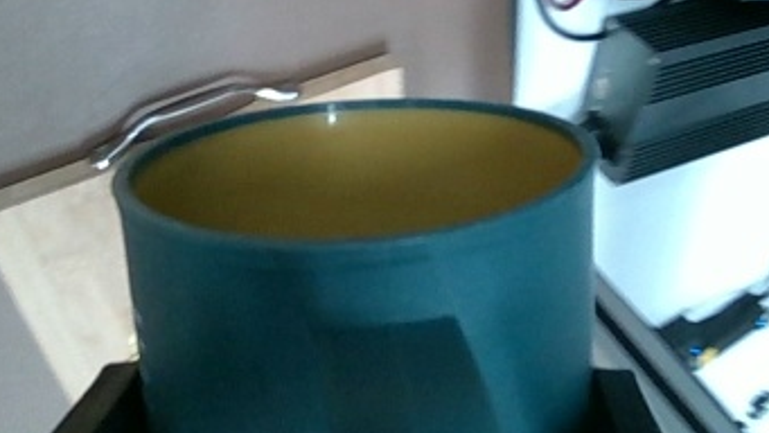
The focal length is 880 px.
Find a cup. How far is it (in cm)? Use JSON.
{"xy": [361, 337], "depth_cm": 10.3}
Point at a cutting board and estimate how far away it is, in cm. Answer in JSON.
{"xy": [59, 269], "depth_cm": 47.2}
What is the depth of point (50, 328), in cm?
49.4
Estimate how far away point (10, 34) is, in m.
0.401
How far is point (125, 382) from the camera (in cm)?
14.4
